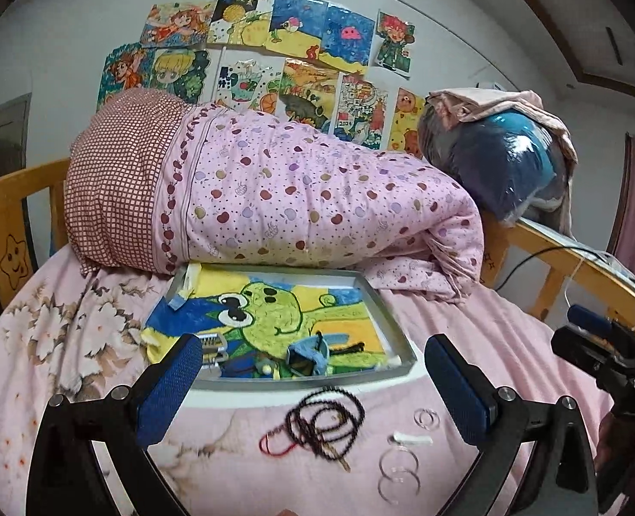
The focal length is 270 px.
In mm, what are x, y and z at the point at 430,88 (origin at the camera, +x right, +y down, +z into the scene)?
(635, -947, 1161)

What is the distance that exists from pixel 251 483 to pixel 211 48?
128.5cm

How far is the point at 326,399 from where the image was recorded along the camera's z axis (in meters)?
0.288

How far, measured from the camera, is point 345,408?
0.280 m

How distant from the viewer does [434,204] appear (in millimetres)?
468

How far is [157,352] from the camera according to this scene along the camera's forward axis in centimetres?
26.5

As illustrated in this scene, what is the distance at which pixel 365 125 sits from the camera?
1156 millimetres

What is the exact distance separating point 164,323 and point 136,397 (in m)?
0.302

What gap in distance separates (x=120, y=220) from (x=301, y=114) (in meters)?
0.925

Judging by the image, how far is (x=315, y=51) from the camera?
0.914 meters

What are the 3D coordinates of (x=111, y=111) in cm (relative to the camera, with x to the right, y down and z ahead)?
(-45.0, -32.6, 38.1)

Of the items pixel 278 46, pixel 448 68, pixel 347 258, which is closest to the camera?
pixel 347 258

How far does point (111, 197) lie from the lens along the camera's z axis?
342 millimetres

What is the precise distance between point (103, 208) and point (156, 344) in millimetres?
267

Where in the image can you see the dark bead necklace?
[325,423]

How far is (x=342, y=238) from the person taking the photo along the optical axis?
1.490 ft

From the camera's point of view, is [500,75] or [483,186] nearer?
[483,186]

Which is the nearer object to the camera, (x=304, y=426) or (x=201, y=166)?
(x=304, y=426)
